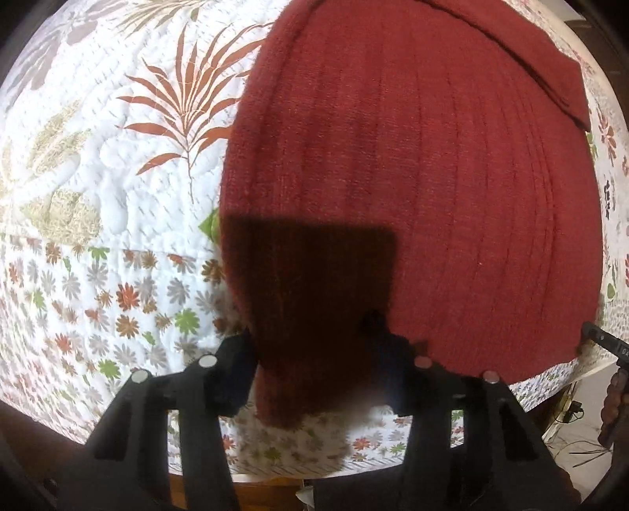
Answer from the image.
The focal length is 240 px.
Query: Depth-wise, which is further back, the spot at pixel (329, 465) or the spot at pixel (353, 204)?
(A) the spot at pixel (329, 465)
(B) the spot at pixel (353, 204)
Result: (A) the spot at pixel (329, 465)
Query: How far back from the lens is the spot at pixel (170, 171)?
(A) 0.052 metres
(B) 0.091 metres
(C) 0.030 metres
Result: (B) 0.091 metres
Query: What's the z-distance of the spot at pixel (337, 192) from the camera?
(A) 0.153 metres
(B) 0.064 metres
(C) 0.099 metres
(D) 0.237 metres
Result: (C) 0.099 metres
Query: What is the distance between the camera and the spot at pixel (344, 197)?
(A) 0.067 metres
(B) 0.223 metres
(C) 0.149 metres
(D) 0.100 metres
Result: (D) 0.100 metres
